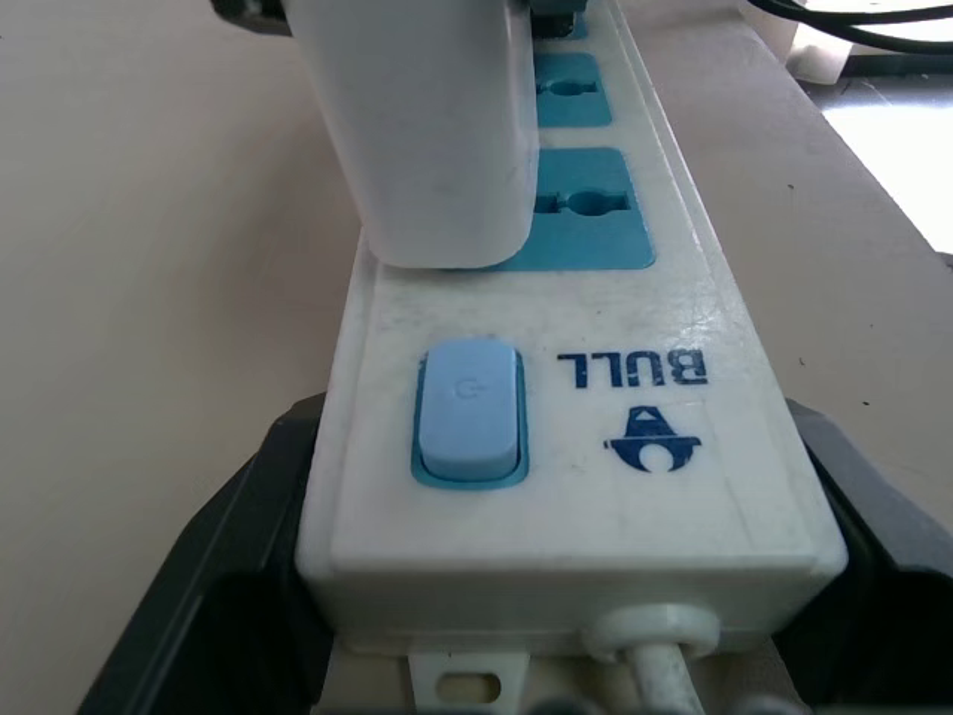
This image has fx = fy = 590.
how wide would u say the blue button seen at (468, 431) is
Roughly 1.1 cm
